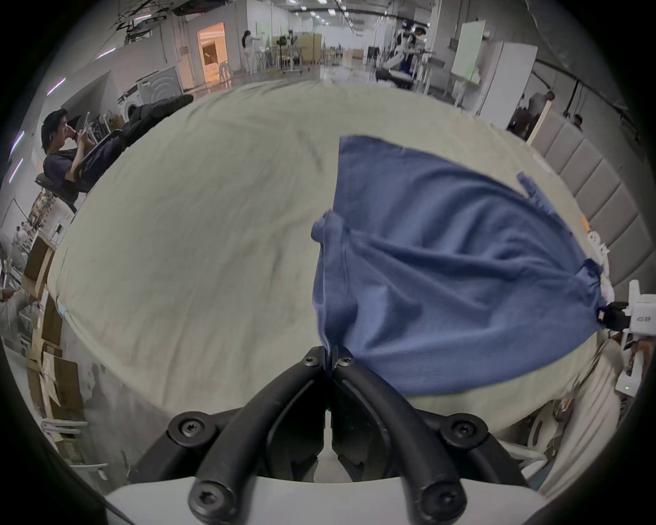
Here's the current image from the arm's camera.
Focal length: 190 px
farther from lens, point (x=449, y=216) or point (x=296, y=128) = point (x=296, y=128)
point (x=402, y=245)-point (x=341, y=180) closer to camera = point (x=402, y=245)
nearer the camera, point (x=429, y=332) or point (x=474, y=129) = point (x=429, y=332)
